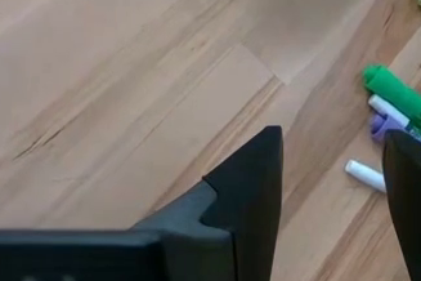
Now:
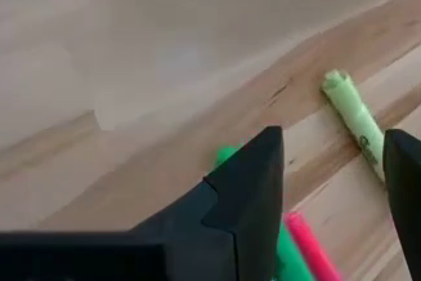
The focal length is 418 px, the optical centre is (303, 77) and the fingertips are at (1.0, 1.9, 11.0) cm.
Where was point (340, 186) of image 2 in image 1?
out of view
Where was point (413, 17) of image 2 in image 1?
out of view
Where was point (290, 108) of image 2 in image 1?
[401, 29]
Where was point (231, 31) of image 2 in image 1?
out of view
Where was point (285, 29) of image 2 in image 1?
out of view
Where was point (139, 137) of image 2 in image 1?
[309, 82]
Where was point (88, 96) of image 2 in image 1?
[267, 66]
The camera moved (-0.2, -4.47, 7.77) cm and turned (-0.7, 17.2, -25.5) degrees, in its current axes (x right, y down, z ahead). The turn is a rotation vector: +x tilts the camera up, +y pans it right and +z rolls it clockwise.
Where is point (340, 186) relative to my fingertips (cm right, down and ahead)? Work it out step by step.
In image 1: out of view, so can't triangulate
Depth ≈ 27.7 cm
Right of the camera = (x − centre x) × depth / focal length = (340 − 303) × 27.7 / 418 = 2.5 cm
Down from the camera = (y − centre y) × depth / focal length = (186 − 77) × 27.7 / 418 = 7.2 cm
From the fingertips = (right, down, depth) − fingertips = (2.5, 7.2, 27.7) − (1.0, 1.9, 11.0) = (1.5, 5.3, 16.7) cm
Between the fingers? no
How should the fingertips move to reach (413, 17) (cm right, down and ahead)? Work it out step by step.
In image 1: out of view, so can't triangulate
Depth ≈ 33.5 cm
Right of the camera = (x − centre x) × depth / focal length = (413 − 303) × 33.5 / 418 = 8.8 cm
Down from the camera = (y − centre y) × depth / focal length = (17 − 77) × 33.5 / 418 = -4.8 cm
From the fingertips = (right, down, depth) − fingertips = (8.8, -4.8, 33.5) − (1.0, 1.9, 11.0) = (7.8, -6.7, 22.5) cm
Between the fingers? no
